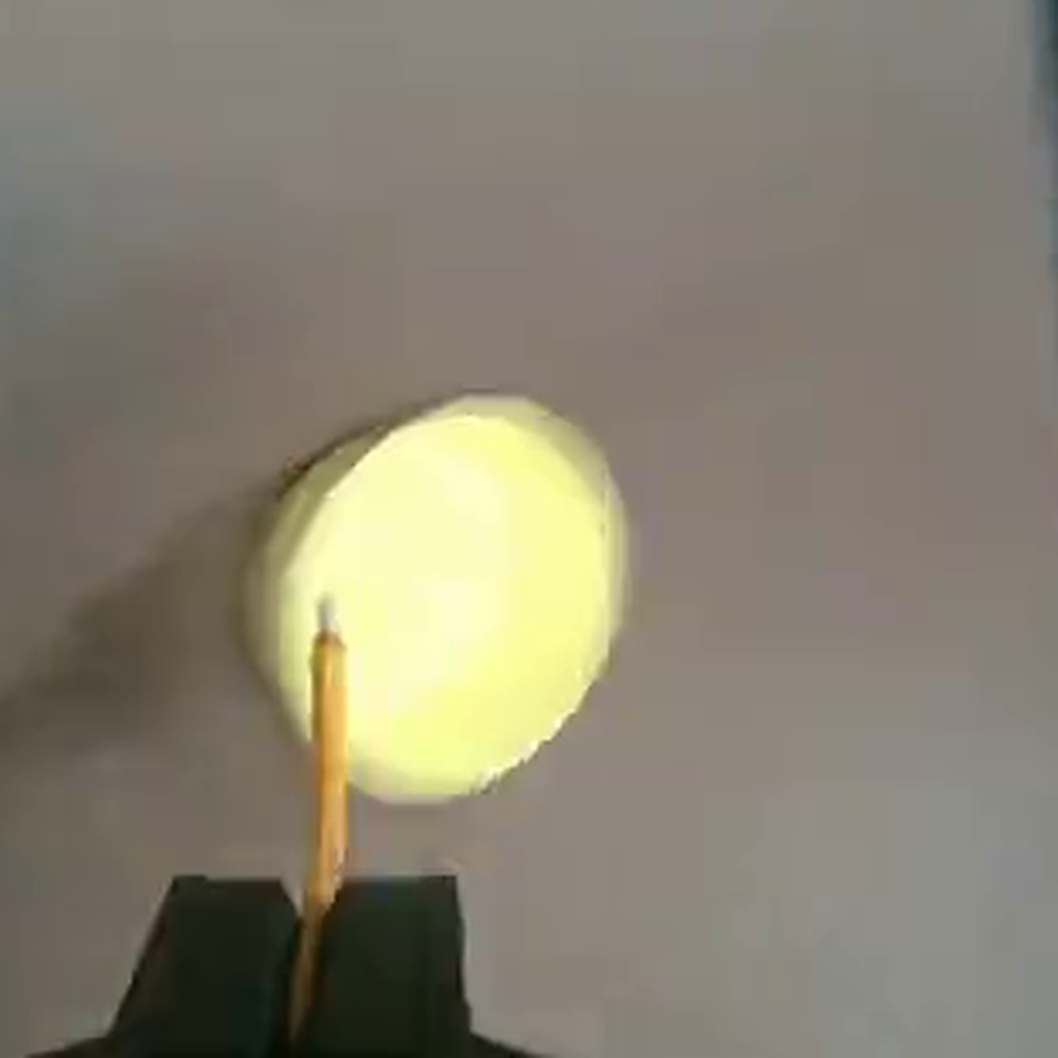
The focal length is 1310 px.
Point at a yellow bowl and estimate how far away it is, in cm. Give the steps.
Pixel: (461, 532)
Edges: (385, 434), (511, 766)
Size in the image = √((511 − 385)² + (766 − 434)²) = 355 px
Actual size ≈ 11.3 cm
Depth = focal length × actual size / size in the image = 1310 × 11.3 / 355 = 41.7 cm
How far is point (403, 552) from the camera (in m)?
0.432
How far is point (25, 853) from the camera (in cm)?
38.1
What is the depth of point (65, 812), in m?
0.387
